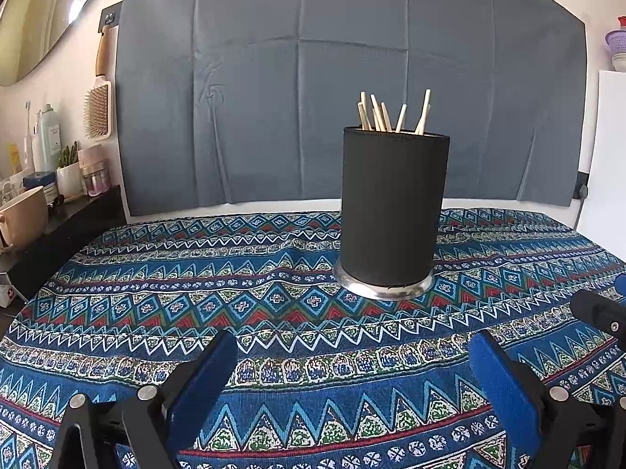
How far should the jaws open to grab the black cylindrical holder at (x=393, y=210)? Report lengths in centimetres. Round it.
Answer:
10 centimetres
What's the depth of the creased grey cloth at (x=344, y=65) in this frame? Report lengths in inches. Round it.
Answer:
17 inches
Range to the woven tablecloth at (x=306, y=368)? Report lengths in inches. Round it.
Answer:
8 inches
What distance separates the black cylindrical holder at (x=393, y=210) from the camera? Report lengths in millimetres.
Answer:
255 millimetres
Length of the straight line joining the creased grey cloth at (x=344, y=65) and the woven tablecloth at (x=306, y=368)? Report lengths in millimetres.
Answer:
485 millimetres
